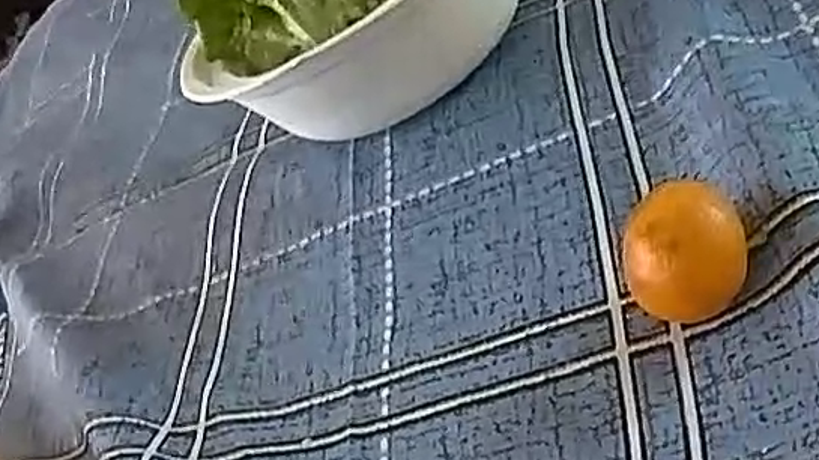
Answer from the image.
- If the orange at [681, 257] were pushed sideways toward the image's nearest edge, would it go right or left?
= right
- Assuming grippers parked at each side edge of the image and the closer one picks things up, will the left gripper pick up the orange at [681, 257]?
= no
